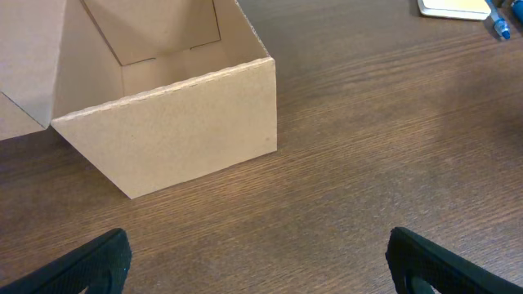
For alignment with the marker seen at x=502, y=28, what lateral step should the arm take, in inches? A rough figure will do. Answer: 12 in to the right
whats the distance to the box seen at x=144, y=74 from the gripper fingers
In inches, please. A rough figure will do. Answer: around 11 in
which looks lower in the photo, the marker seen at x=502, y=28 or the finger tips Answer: the finger tips
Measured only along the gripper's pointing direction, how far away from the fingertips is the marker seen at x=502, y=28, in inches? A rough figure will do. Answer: around 11 in
